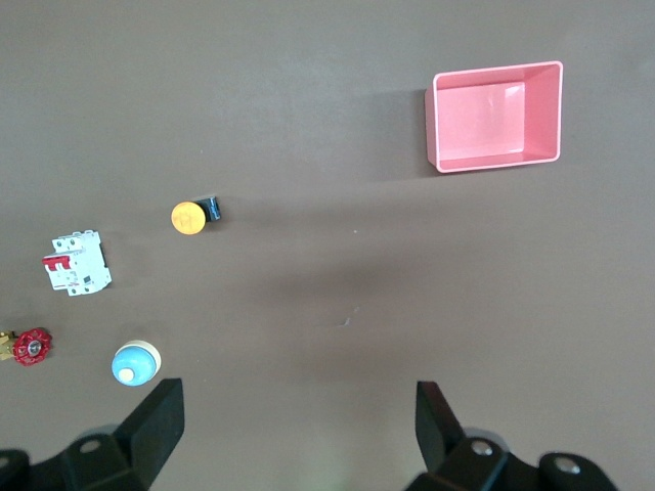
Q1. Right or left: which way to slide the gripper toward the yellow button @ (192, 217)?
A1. Left.

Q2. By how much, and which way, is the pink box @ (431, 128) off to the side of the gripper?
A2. Right 0.137 metres.

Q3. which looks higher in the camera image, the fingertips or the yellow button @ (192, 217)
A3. The yellow button @ (192, 217).

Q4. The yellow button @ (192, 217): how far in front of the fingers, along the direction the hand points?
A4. 0.309 metres.

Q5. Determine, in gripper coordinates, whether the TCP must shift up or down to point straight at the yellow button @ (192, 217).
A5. Up.

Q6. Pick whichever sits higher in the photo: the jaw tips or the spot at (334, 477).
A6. The jaw tips.

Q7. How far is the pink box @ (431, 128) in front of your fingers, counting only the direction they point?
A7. 0.337 metres.

